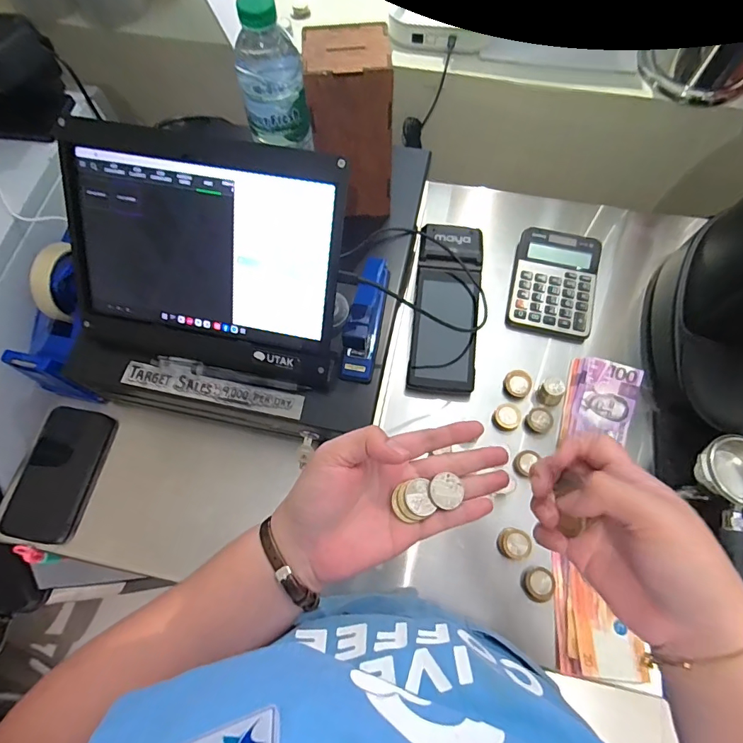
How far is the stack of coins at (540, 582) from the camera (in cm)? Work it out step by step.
Opposite edges: (538, 566), (538, 603)
Actual size ≈ 3.7 cm
Size in pixels = 603 - 566 = 37 px
Focal length ≈ 450 px
Depth = focal length × actual size / size in pixels = 450 × 3.7 / 37 = 45.0 cm
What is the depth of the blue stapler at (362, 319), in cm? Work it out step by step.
Opposite edges: (374, 257), (351, 381)
Actual size ≈ 12.9 cm
Size in pixels = √((374 - 351)² + (381 - 257)²) = 126 px
Depth = focal length × actual size / size in pixels = 450 × 12.9 / 126 = 46.1 cm
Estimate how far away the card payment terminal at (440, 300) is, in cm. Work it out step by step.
Opposite edges: (454, 226), (439, 395)
Actual size ≈ 21.3 cm
Size in pixels = √((454 - 439)² + (395 - 226)²) = 170 px
Depth = focal length × actual size / size in pixels = 450 × 21.3 / 170 = 56.4 cm
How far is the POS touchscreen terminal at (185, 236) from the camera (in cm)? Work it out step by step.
Opposite edges: (72, 245), (341, 245)
Actual size ≈ 25.4 cm
Size in pixels = 341 - 72 = 269 px
Depth = focal length × actual size / size in pixels = 450 × 25.4 / 269 = 42.5 cm
